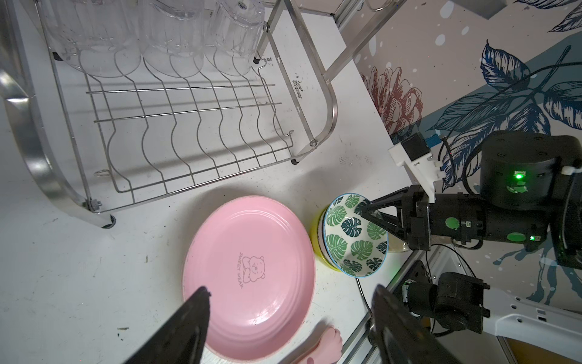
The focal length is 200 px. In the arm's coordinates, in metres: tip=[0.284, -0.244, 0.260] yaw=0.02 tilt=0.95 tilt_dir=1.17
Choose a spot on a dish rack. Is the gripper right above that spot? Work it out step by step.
Dish rack: at (168, 135)
Where the gripper would land: (206, 275)
Gap right in the image ≈ -0.076 m
Gap up in the image ≈ 0.189 m
Image right, in the arm's axes = (cos(yaw), sin(yaw)) = (cos(0.02), sin(0.02)) = (1.000, 0.020)
Image up, in the arm's axes = (-sin(yaw), cos(yaw)) = (-0.020, 1.000)
Move = gap right * image right + gap up * image up = -0.076 * (1.000, 0.020) + 0.189 * (-0.020, 1.000) = (-0.080, 0.187) m
Goal = tip + move = (0.284, -0.244) + (-0.080, 0.187) = (0.204, -0.057) m
Length of the move = sqrt((-0.080)^2 + 0.187^2) = 0.203 m
Lined up (within 0.02 m)? 0.203 >= 0.02, so no
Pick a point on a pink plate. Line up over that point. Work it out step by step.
Pink plate: at (249, 258)
Where the gripper would land: (206, 275)
Gap right in the image ≈ 0.061 m
Gap up in the image ≈ 0.020 m
Image right, in the arm's axes = (cos(yaw), sin(yaw)) = (cos(0.02), sin(0.02)) = (1.000, 0.020)
Image up, in the arm's axes = (-sin(yaw), cos(yaw)) = (-0.020, 1.000)
Move = gap right * image right + gap up * image up = 0.061 * (1.000, 0.020) + 0.020 * (-0.020, 1.000) = (0.061, 0.021) m
Goal = tip + move = (0.284, -0.244) + (0.061, 0.021) = (0.345, -0.223) m
Length of the move = sqrt(0.061^2 + 0.021^2) = 0.065 m
Lined up to begin with (within 0.02 m)? 0.065 >= 0.02, so no
